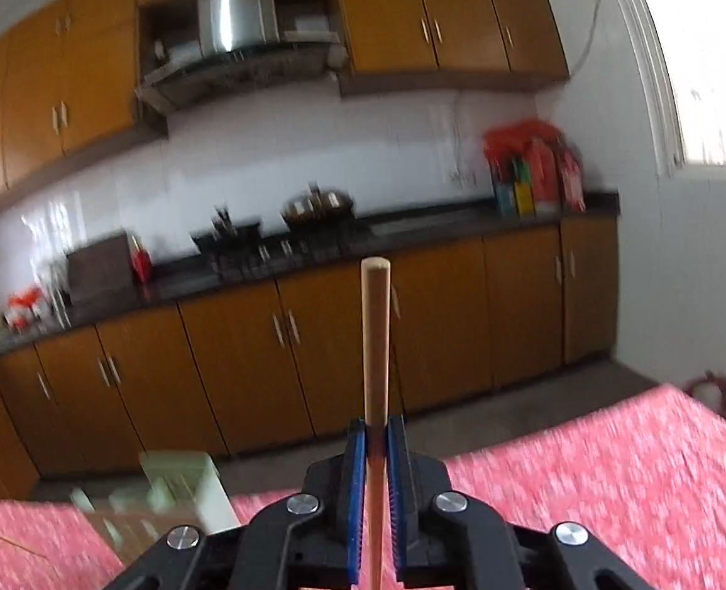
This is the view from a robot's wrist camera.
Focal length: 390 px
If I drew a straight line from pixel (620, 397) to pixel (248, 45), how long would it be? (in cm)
Approximately 211.8 cm

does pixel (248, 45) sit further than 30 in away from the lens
Yes

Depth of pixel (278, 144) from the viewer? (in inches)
Approximately 69.5 in

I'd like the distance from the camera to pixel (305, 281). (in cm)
Approximately 135.5 cm

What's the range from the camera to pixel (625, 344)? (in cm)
Approximately 161.3 cm

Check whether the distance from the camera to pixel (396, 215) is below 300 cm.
Yes

